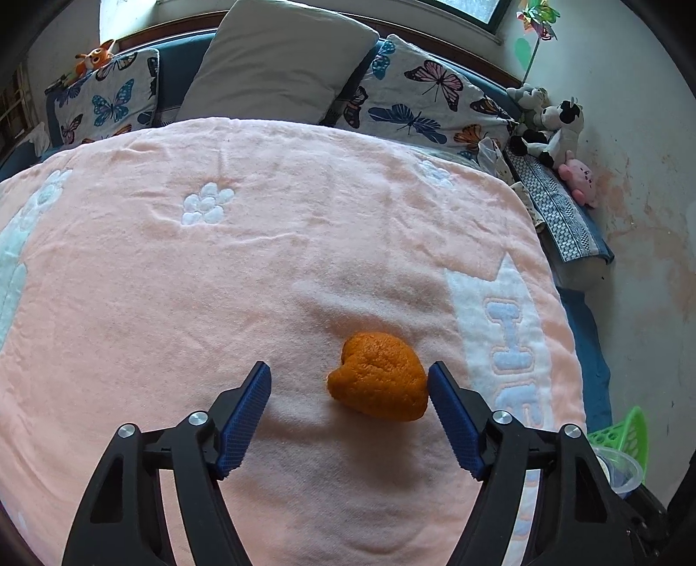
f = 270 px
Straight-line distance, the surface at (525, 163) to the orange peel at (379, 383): 109.0 centimetres.
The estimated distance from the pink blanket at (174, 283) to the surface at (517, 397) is 23.7 centimetres.
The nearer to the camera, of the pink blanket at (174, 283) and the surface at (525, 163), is the pink blanket at (174, 283).
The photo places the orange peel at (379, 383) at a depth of 11.5 centimetres.
